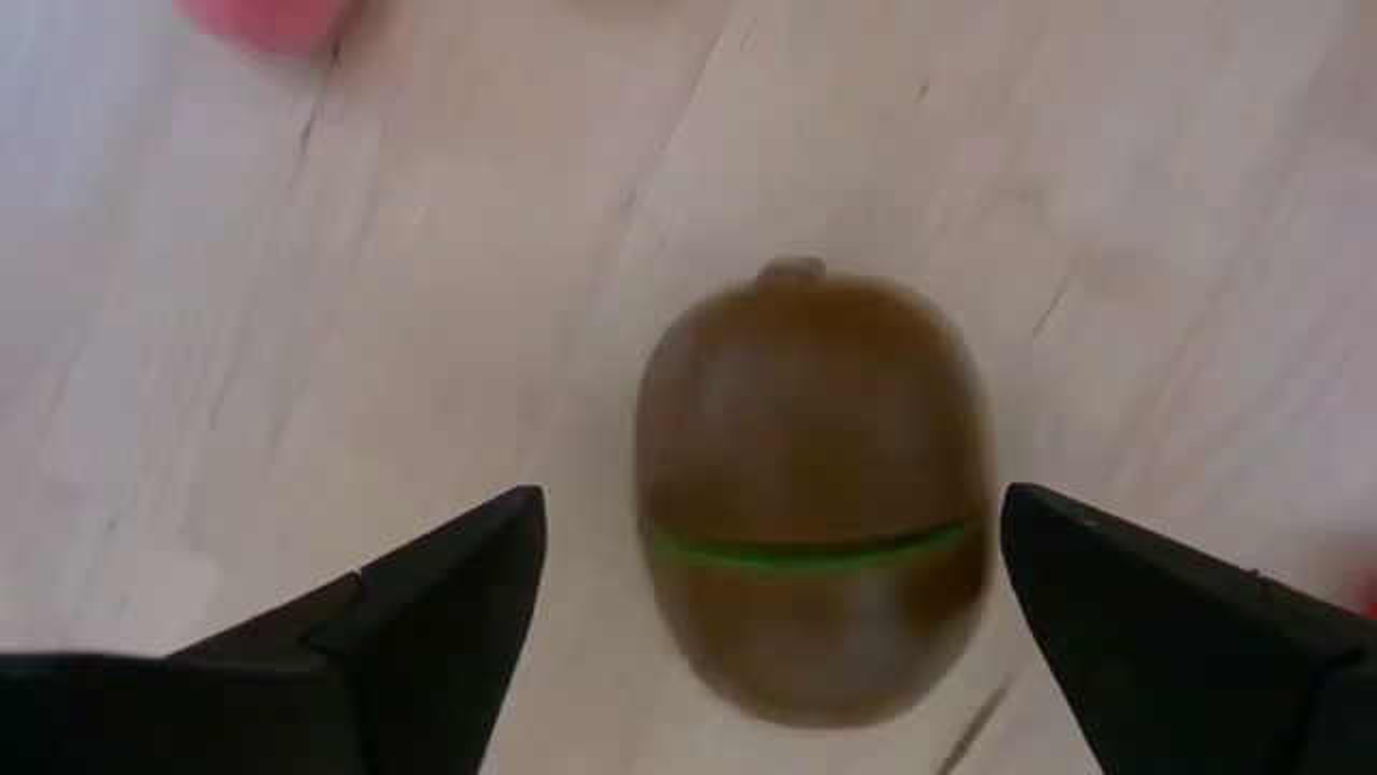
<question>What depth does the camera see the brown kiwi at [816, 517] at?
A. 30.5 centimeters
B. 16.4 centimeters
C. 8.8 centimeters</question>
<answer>C.</answer>
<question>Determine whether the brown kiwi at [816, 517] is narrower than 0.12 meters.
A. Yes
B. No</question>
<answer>A.</answer>
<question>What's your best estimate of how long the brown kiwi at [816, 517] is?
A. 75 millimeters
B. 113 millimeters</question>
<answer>A.</answer>
